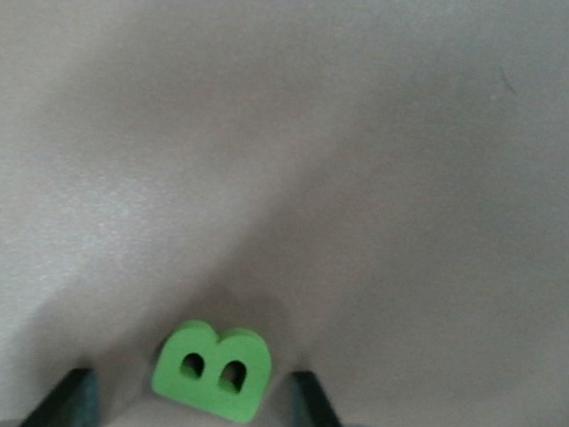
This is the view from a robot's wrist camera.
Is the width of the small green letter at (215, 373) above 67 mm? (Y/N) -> N
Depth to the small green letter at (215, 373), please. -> ~0.138 m
